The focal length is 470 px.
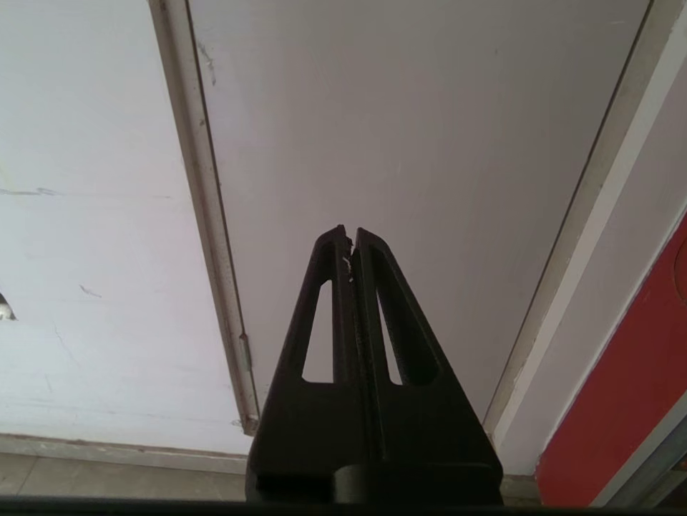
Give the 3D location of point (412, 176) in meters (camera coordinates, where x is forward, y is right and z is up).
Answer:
(0.670, 0.096, 0.115)

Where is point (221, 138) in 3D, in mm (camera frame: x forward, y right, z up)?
(649, -174, 168)

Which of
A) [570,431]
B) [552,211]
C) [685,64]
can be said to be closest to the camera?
[685,64]

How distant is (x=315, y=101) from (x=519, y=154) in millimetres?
283

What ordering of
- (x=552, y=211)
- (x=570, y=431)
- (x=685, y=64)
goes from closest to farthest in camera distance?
1. (x=685, y=64)
2. (x=552, y=211)
3. (x=570, y=431)

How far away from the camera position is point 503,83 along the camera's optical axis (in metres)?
0.592

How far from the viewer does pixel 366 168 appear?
2.183ft

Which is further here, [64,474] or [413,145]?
[64,474]

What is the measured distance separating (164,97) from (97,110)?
3.88 inches

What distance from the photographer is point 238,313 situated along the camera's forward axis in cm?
83.6

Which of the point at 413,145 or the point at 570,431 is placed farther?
the point at 570,431

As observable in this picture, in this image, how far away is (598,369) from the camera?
82.4 cm

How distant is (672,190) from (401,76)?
38.1cm

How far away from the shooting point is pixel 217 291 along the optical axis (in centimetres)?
77.5

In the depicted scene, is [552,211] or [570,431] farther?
[570,431]

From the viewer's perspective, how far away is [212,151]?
0.661 metres

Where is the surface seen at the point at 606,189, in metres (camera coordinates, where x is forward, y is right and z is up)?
(0.658, 0.355, 0.093)

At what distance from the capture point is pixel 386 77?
593 mm

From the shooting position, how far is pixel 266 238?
74.1 cm

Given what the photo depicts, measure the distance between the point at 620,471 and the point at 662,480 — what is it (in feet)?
0.180

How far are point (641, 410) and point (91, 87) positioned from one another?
896mm

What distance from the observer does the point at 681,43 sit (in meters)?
0.538

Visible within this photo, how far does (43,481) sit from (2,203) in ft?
2.370
